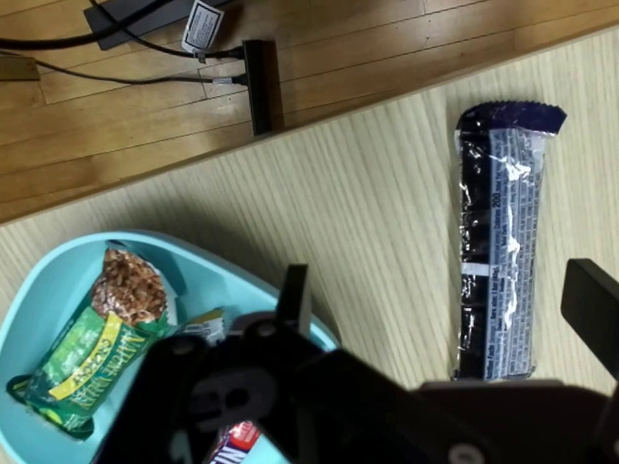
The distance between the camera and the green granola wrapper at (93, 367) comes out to 260 mm.
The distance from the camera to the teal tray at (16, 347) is 273 mm.
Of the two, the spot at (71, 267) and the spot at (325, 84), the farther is the spot at (325, 84).
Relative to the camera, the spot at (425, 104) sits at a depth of 219 mm.
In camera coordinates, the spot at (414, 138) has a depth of 226 mm.
